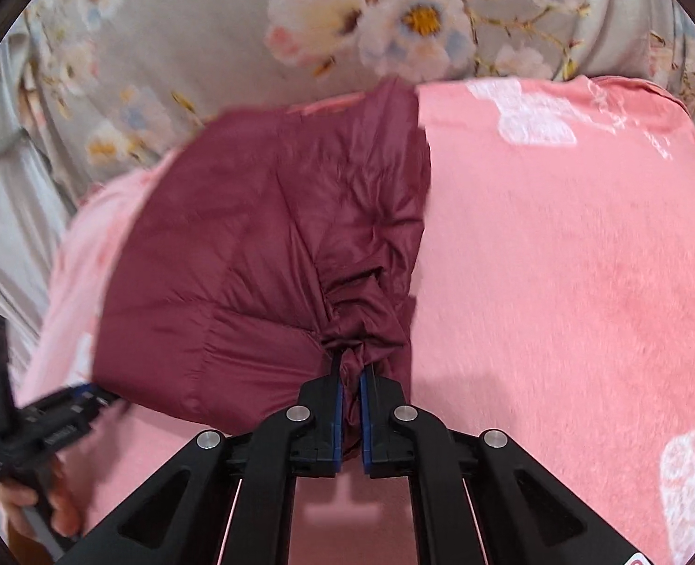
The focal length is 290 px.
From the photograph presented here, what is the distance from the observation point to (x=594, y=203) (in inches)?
6.85

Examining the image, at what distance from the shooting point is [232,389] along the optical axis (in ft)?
0.383

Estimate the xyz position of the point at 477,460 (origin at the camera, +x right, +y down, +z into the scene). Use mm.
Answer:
(35, 48, 61)

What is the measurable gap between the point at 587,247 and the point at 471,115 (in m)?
0.284

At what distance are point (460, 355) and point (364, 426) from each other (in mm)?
84

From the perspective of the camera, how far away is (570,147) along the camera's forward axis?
0.235 m

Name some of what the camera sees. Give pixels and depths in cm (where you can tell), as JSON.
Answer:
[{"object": "jacket", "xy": [258, 252], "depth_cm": 14.3}, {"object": "pink blanket", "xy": [584, 262], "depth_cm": 14.5}, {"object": "floral sheet", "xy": [211, 43]}]

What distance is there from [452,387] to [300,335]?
78 mm

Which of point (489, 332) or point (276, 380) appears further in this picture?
point (489, 332)

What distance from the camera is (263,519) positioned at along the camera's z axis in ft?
0.131

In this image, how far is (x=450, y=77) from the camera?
0.430 meters

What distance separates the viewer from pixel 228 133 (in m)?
0.235

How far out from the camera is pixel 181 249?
159 millimetres

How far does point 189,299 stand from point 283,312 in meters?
0.056

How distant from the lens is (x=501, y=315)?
145 millimetres

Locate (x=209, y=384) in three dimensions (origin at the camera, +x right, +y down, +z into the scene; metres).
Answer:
(-0.064, 0.047, 0.117)

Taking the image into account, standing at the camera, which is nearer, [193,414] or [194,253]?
[193,414]
